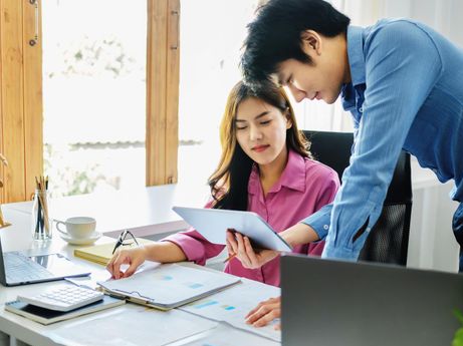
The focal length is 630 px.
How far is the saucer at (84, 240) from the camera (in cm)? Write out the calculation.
Opposite edges: (59, 236), (102, 235)
Real size ≈ 12.3 cm
Size in pixels = sqrt((102 - 59)^2 + (236 - 235)^2) = 43 px
Depth = focal length * real size / size in pixels = 630 * 12.3 / 43 = 180.2 cm
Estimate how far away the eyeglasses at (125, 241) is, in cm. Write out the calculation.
Opposite edges: (112, 252), (138, 243)
Real size ≈ 7.5 cm
Size in pixels = sqrt((138 - 112)^2 + (252 - 243)^2) = 28 px
Depth = focal length * real size / size in pixels = 630 * 7.5 / 28 = 168.8 cm
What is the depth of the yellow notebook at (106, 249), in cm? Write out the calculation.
Opposite edges: (74, 256), (153, 241)
Real size ≈ 21.7 cm
Size in pixels = sqrt((153 - 74)^2 + (256 - 241)^2) = 80 px
Depth = focal length * real size / size in pixels = 630 * 21.7 / 80 = 170.9 cm
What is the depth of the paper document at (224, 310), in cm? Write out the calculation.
Opposite edges: (180, 307), (280, 341)
Real size ≈ 23.2 cm
Size in pixels = sqrt((280 - 180)^2 + (341 - 307)^2) = 106 px
Depth = focal length * real size / size in pixels = 630 * 23.2 / 106 = 137.9 cm
